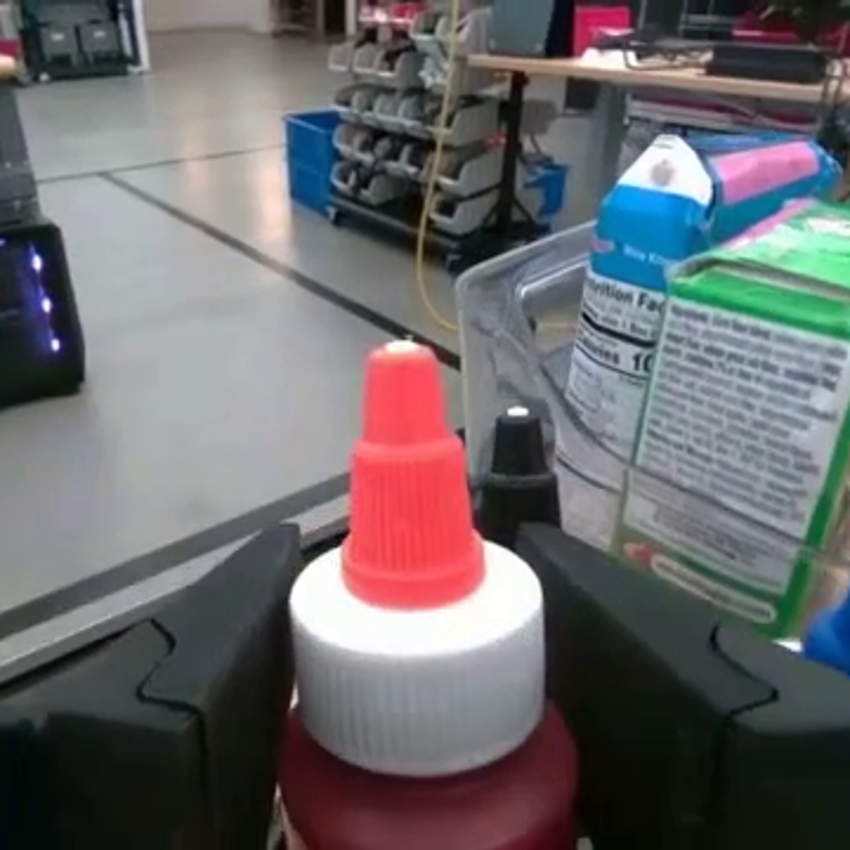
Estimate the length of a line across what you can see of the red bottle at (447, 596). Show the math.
Real size: about 2.7 cm
Endpoints: (291, 596), (541, 596)
Size in the image = 541 - 291 = 250 px
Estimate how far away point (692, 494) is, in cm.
16.3
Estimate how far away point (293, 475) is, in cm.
182.5
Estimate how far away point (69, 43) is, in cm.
562.6
